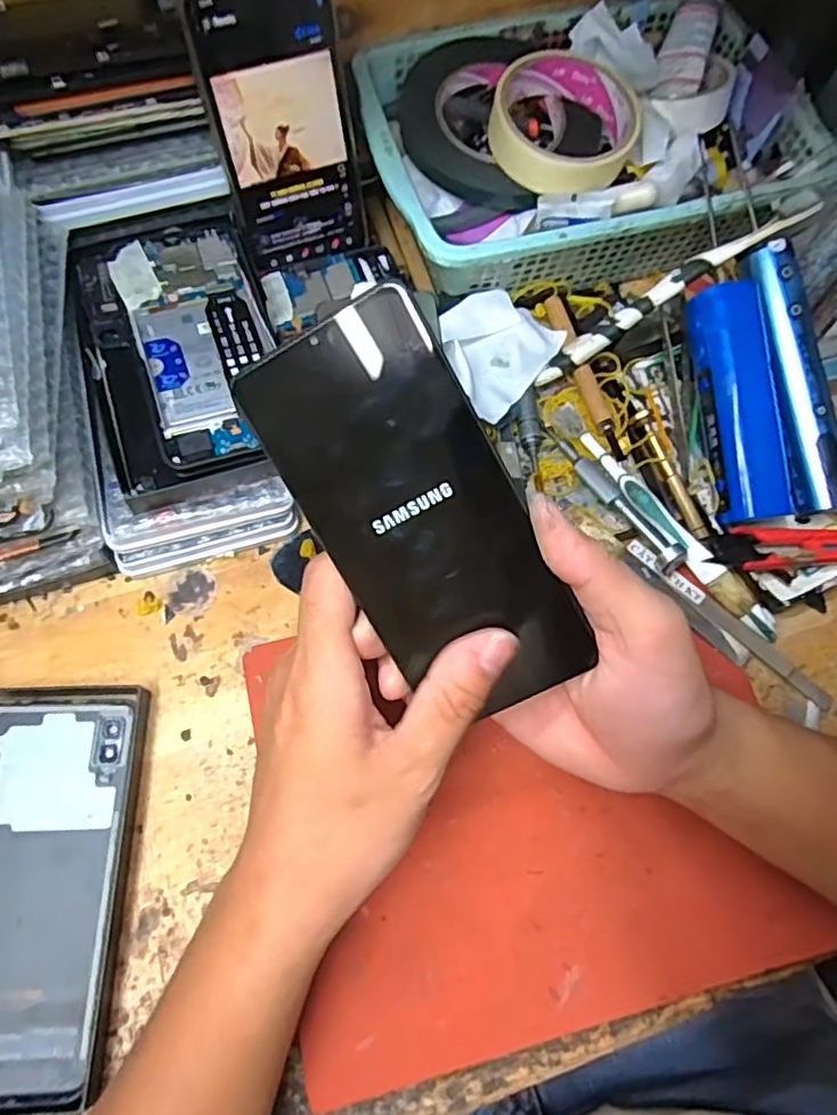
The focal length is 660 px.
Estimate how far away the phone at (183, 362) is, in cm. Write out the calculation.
Edges: (171, 235), (243, 454)
Actual span across the view ≈ 13.0 cm
Span in pixels = √((243 − 171)² + (454 − 235)²) = 231 px
Distance = focal length × actual span / span in pixels = 660 × 13.0 / 231 = 37.1 cm
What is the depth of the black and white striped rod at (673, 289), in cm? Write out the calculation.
Edges: (536, 386), (818, 203)
Actual span across the view ≈ 19.5 cm
Span in pixels = √((818 − 536)² + (386 − 203)²) = 336 px
Distance = focal length × actual span / span in pixels = 660 × 19.5 / 336 = 38.3 cm
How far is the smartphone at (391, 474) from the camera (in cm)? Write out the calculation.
Edges: (310, 330), (534, 697)
Actual span across the view ≈ 16.2 cm
Span in pixels = √((534 − 310)² + (697 − 330)²) = 430 px
Distance = focal length × actual span / span in pixels = 660 × 16.2 / 430 = 24.9 cm
